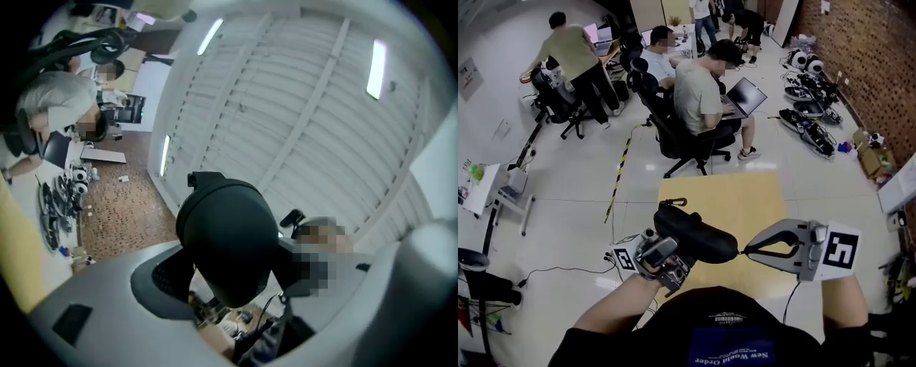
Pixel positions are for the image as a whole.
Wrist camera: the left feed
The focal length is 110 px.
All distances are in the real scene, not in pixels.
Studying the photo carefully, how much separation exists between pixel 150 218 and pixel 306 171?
11.510 feet

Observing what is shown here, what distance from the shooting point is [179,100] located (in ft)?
8.30

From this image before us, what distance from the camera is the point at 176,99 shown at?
2.53 m

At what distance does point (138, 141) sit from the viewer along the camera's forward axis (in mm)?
4886

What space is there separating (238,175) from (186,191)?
159.8cm

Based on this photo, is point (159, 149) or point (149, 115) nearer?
point (159, 149)

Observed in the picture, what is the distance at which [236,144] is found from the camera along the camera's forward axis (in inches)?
77.14

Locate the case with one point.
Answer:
[227,240]

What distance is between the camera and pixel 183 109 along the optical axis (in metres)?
2.58

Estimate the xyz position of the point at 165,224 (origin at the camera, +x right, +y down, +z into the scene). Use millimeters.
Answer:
(-1722, 1040, 2452)

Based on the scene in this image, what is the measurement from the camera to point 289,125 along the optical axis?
1.42 m

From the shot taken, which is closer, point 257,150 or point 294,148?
point 294,148

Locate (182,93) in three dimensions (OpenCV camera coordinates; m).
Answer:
(-1.439, -2.670, 2.439)

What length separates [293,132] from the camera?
1360mm

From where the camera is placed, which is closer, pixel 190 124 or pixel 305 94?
pixel 305 94

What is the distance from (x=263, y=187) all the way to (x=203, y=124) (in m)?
1.96

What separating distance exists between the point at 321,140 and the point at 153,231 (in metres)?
3.75

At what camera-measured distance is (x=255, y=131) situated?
1.73 m
